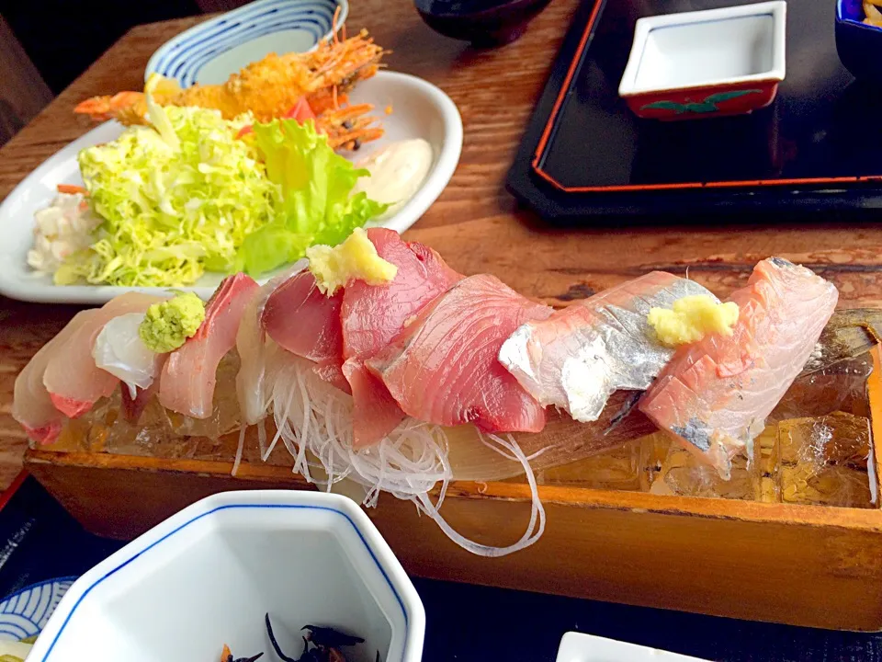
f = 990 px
Between the green lettuce leaf and the shredded daikon radish, the one that comes first in depth is the shredded daikon radish.
From the lens, the mackerel slice with silver skin at <596, 345> is about 29.1 cm away.
The shredded cabbage at <171, 202> lies at roughly 46.9 cm from the camera.
The distance between the lens and the ice cube at <692, 473> is 30.1 cm.
The distance between the lens and the spot at pixel <512, 481> is 30.1 cm.
The camera's distance to the spot at pixel <797, 225> comes out to 38.5 cm.
